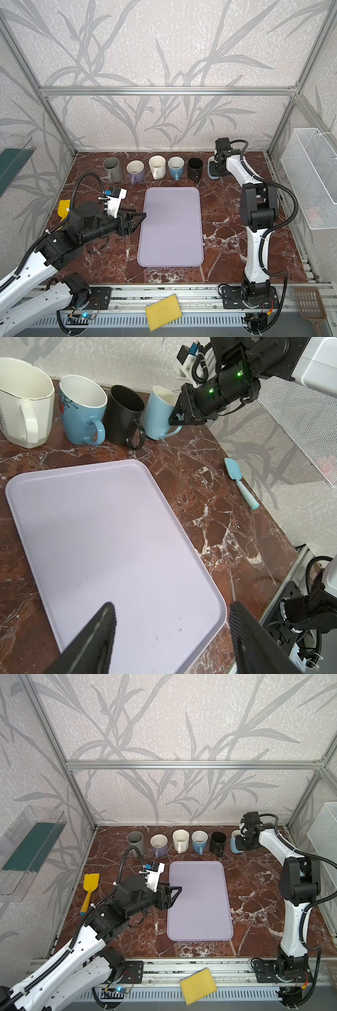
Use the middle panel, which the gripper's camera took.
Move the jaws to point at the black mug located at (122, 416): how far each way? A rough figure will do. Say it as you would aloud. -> Left ten centimetres; up six centimetres
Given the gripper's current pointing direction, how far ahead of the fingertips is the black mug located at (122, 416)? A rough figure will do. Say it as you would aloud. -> Thirty-nine centimetres
